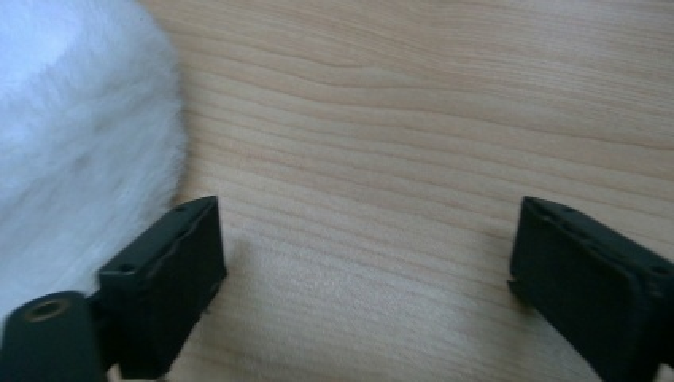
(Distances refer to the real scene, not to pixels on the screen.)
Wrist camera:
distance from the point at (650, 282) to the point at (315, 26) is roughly 0.140 m
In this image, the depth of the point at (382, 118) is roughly 0.132 m.
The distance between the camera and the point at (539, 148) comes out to 0.125 m.
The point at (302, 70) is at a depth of 0.139 m.
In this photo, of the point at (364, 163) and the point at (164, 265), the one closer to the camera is the point at (164, 265).
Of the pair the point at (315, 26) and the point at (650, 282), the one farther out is the point at (315, 26).
